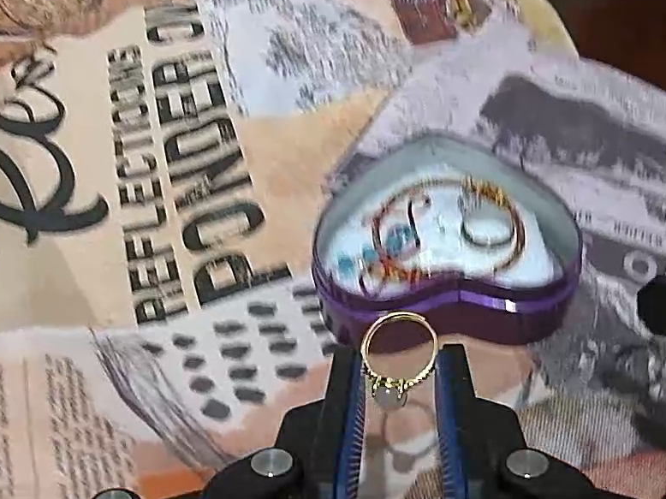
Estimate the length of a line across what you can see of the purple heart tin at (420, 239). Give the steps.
Physical size ≈ 10.1 cm
Endpoints: (312, 240), (581, 238)
Size in the image = √((581 - 312)² + (240 - 238)²) = 269 px
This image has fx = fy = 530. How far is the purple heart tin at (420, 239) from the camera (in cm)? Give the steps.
Depth = focal length · physical size / size in the image = 530 · 10.1 / 269 = 19.9 cm
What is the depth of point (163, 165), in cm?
26.0
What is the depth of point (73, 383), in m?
0.157
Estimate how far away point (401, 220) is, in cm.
21.4
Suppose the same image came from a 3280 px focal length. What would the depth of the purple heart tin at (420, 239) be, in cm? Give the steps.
Depth = focal length · physical size / size in the image = 3280 · 10.1 / 269 = 123.2 cm
